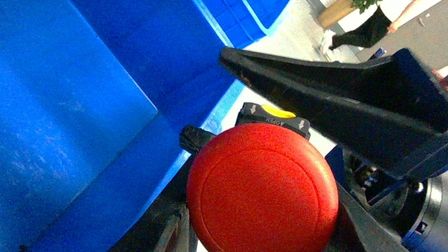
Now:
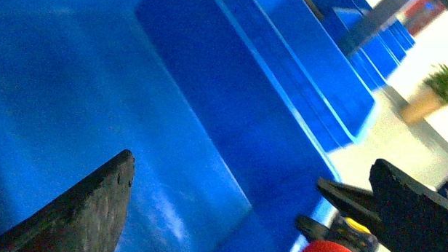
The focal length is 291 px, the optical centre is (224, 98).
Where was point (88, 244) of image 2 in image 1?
on the gripper
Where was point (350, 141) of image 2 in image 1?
[263, 34]
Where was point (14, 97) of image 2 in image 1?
out of view
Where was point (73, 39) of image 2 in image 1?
out of view
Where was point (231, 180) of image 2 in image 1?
[131, 84]
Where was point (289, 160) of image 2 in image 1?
[192, 56]
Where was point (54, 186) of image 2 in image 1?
out of view
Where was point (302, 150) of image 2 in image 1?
[207, 42]
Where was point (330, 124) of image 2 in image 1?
[242, 17]
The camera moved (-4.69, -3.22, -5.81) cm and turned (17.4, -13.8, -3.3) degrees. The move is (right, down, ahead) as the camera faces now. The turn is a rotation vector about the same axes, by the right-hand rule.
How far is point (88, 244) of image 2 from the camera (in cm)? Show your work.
In image 1: it moves with the camera, so can't triangulate
Depth ≈ 7.3 cm
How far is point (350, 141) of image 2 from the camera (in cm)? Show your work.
In image 1: (263, 34)
Lens distortion: small
Without the rotation = (263, 34) rotated by (-17.4, 13.8, 3.3) degrees = (338, 127)
Shift in y = 127 − 141 = -14 px
Pixels from centre = 127 − 98 = 29 px
Depth = (focal length × move down − pixels from centre × move ahead) ÷ shift = (291 × (-3.22) − 29 × (-5.81)) ÷ (-14) = (-937.02 − (-168.49)) ÷ (-14) = -768.53 ÷ (-14) = 54.9 cm
